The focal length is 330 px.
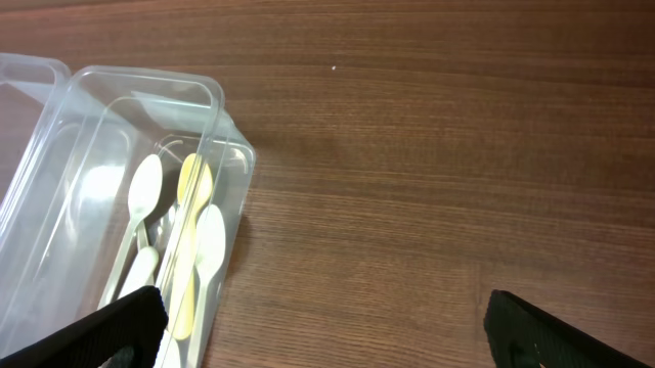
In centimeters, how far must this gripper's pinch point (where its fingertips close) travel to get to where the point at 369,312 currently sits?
18.2

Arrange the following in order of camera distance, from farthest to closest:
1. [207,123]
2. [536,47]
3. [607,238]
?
[536,47], [607,238], [207,123]

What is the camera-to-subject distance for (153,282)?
28.3cm

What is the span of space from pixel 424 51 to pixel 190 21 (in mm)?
263

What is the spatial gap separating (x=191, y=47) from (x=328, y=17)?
154mm

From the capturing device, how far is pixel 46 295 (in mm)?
294

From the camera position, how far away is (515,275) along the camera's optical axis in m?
0.251

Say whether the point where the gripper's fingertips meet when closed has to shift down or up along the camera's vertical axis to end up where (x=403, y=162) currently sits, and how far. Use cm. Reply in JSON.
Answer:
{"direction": "up", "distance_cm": 5.3}

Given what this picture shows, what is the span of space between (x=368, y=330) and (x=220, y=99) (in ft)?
0.667

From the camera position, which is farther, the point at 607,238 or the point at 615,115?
the point at 615,115

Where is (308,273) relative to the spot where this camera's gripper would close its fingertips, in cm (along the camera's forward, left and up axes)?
(18.2, 1.3, -4.1)

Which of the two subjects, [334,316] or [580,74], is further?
[580,74]

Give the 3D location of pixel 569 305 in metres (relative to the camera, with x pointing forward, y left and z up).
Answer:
(0.239, -0.179, -0.089)

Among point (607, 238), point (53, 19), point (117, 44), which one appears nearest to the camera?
point (607, 238)

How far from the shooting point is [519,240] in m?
0.257

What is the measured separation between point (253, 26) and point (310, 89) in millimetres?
108

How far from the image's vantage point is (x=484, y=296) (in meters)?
0.250

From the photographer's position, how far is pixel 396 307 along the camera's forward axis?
0.258 metres

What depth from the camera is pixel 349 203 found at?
28.8cm

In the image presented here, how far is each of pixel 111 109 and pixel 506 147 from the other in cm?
33.8

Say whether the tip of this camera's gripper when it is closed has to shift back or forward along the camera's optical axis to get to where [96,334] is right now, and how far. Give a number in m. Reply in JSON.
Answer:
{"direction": "back", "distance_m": 0.027}

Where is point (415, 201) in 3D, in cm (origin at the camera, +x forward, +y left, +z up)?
(27.9, -7.6, -1.6)

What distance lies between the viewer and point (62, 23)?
1.359 feet

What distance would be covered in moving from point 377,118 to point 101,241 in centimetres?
28.8

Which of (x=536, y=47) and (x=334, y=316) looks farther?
(x=536, y=47)

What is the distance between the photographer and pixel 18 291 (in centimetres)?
26.2

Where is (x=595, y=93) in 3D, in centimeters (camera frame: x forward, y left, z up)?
(27.9, -23.0, 7.6)
